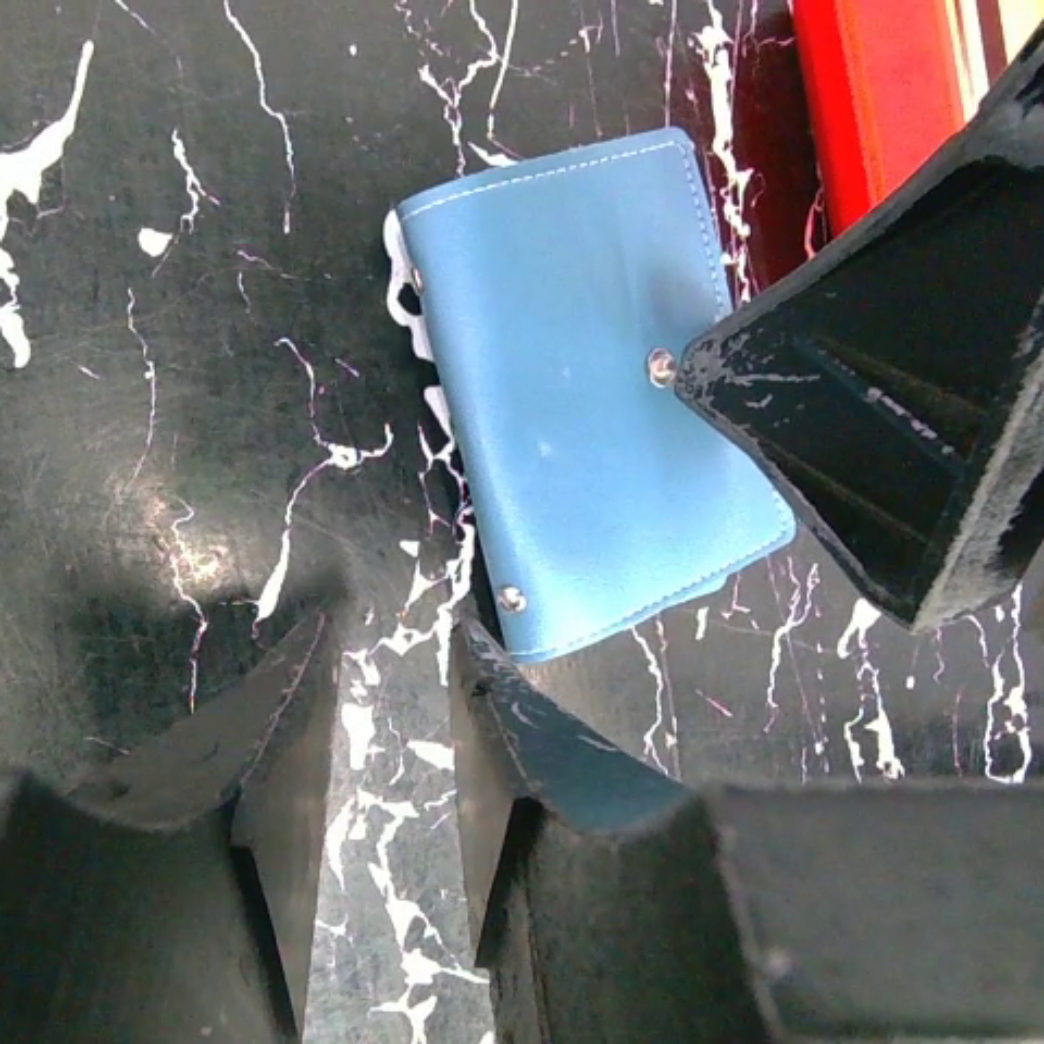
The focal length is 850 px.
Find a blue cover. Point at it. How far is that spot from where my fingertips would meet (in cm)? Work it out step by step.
Where the fingertips would meet: pixel (390, 640), depth: about 14.9 cm
Blue cover: pixel (575, 262), depth: about 18.6 cm
Forward = object depth - fingertip depth = 18.6 - 14.9 = 3.7 cm
Right of the fingertips: about 4.0 cm
Down from the fingertips: about -7.8 cm
Straight-line distance = sqrt(forward^2 + right^2 + down^2) = sqrt(3.7^2 + 4.0^2 + (-7.8)^2) = 9.5 cm
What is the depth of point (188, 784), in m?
0.077
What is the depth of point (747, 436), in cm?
16.2
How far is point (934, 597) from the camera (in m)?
0.119
